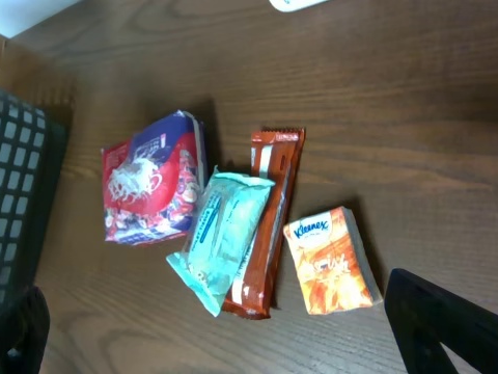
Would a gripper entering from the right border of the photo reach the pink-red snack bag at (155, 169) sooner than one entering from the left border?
no

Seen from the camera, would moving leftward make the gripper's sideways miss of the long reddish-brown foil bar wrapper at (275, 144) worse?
yes

